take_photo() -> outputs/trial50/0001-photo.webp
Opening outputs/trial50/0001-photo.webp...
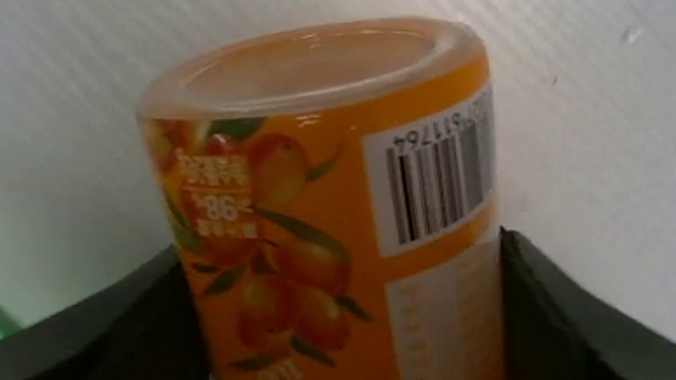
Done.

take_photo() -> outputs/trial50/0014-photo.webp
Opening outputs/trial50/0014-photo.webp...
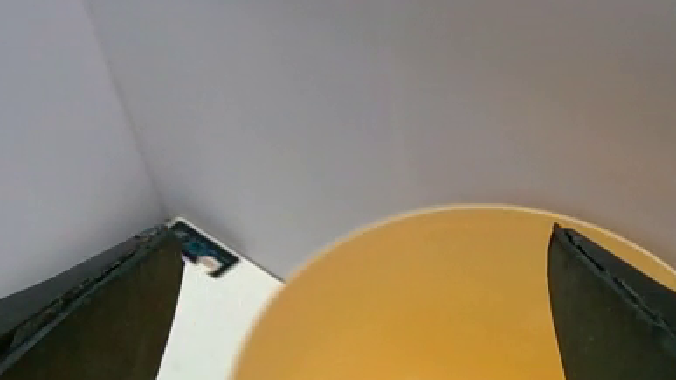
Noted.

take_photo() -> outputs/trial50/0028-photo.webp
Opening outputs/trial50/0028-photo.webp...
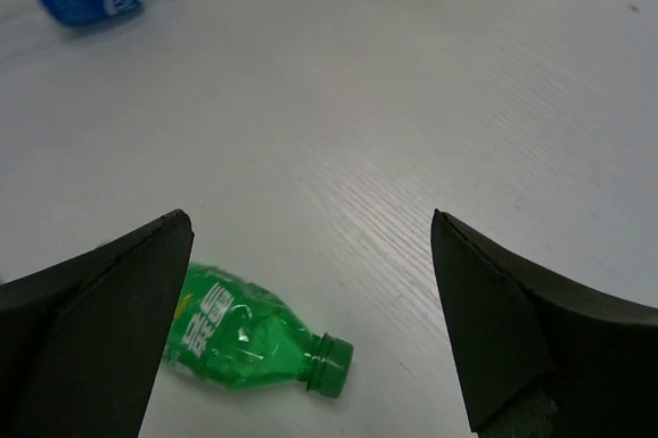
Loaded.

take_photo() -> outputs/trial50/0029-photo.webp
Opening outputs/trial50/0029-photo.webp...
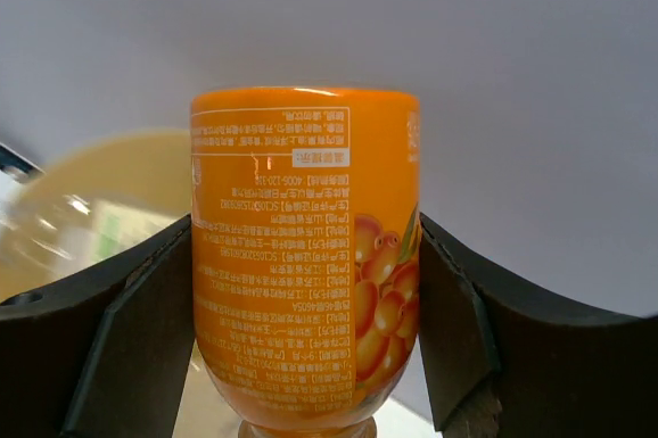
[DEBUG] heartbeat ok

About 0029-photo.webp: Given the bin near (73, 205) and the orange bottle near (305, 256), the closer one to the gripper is the orange bottle.
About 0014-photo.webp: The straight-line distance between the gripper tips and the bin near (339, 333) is 24.8 centimetres.
